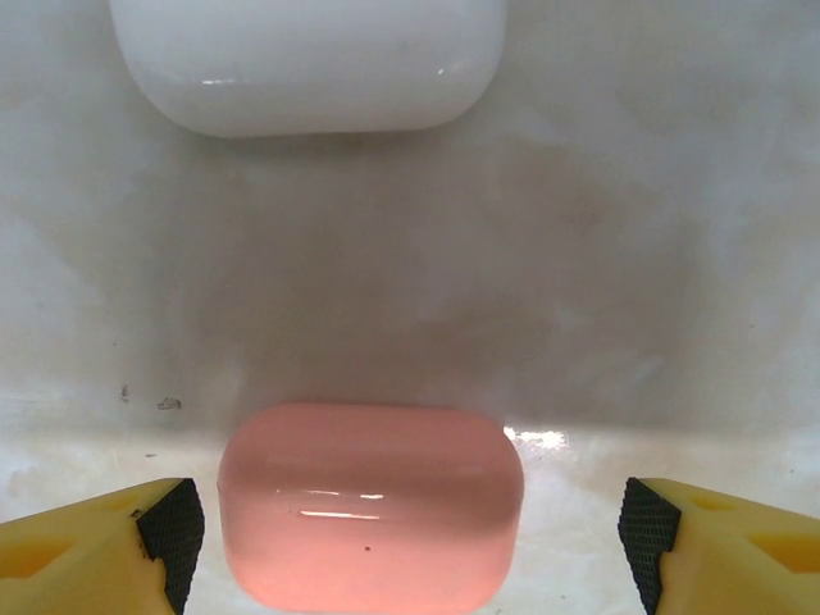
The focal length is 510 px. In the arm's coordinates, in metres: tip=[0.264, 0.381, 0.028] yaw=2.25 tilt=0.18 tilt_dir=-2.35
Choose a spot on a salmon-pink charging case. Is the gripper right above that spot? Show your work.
Salmon-pink charging case: pixel (372, 506)
Spot straight below the gripper: (413, 503)
Gap right in the image ≈ -0.007 m
Gap up in the image ≈ 0.003 m
Image right, in the arm's axes = (cos(yaw), sin(yaw)) = (cos(2.25), sin(2.25)) = (-0.628, 0.778)
Image up, in the arm's axes = (-sin(yaw), cos(yaw)) = (-0.778, -0.628)
Move = gap right * image right + gap up * image up = -0.007 * (-0.628, 0.778) + 0.003 * (-0.778, -0.628) = (0.002, -0.007) m
New position = tip + move = (0.264, 0.381) + (0.002, -0.007) = (0.266, 0.374) m
Distance to move = sqrt(0.002^2 + (-0.007)^2) = 0.007 m
Lined up (within 0.02 m)? 0.007 < 0.02, so yes
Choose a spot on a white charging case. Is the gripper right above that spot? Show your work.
White charging case: pixel (308, 64)
Spot straight below the gripper: (413, 503)
Gap right in the image ≈ -0.015 m
Gap up in the image ≈ 0.074 m
Image right, in the arm's axes = (cos(yaw), sin(yaw)) = (cos(2.25), sin(2.25)) = (-0.628, 0.778)
Image up, in the arm's axes = (-sin(yaw), cos(yaw)) = (-0.778, -0.628)
Move = gap right * image right + gap up * image up = -0.015 * (-0.628, 0.778) + 0.074 * (-0.778, -0.628) = (-0.048, -0.058) m
New position = tip + move = (0.264, 0.381) + (-0.048, -0.058) = (0.216, 0.323) m
Distance to move = sqrt((-0.048)^2 + (-0.058)^2) = 0.075 m
Lined up (within 0.02 m)? 0.075 >= 0.02, so no
